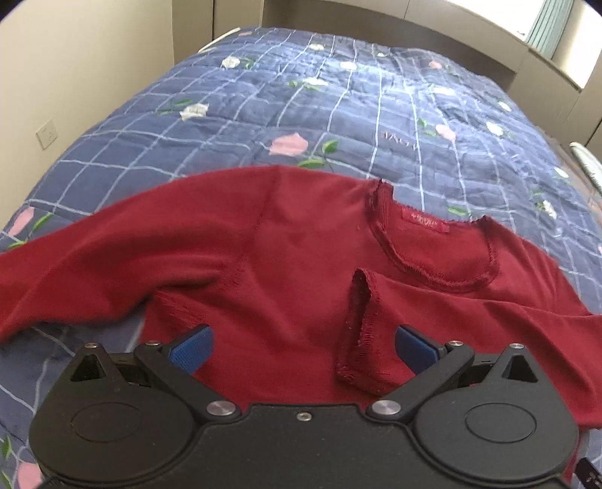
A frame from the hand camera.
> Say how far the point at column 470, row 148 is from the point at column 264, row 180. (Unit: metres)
0.360 metres.
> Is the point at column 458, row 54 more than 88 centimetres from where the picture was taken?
Yep.
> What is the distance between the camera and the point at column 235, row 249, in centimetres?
21.2 centimetres.
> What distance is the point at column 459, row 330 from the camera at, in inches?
7.8 inches.
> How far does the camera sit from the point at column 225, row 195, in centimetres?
23.5 centimetres.
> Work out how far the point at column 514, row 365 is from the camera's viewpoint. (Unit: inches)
3.0 inches.
